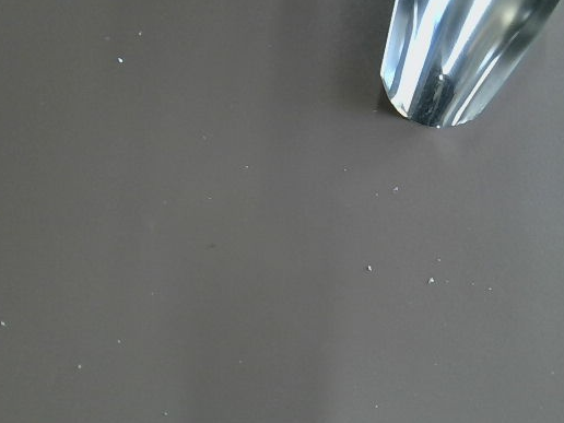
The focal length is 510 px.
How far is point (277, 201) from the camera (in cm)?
33.8
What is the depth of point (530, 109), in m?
0.330
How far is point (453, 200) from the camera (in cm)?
32.9
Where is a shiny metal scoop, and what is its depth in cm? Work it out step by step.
Pixel: (471, 24)
Edge pixels: (393, 5), (533, 39)
Apparent size = sqrt((533 - 393)^2 + (39 - 5)^2) = 144 px
Actual size ≈ 8.9 cm
Distance from the camera = focal length * actual size / apparent size = 510 * 8.9 / 144 = 31.5 cm
